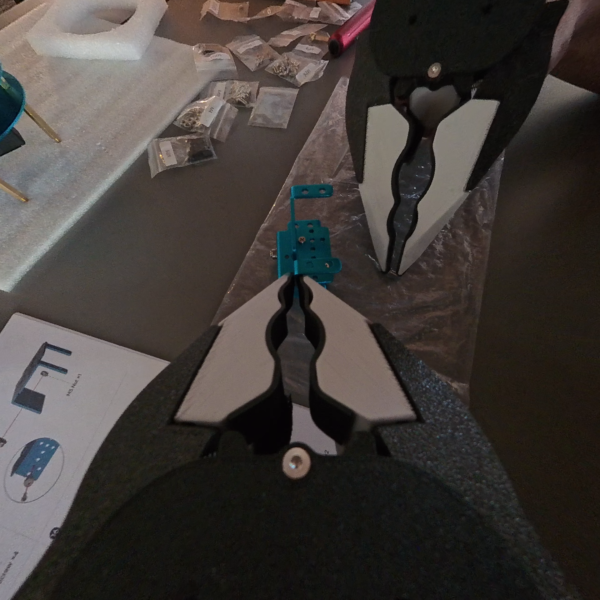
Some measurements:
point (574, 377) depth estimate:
0.16 meters
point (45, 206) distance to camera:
0.21 meters
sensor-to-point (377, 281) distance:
0.19 meters
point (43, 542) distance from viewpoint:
0.14 meters
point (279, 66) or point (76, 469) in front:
point (76, 469)
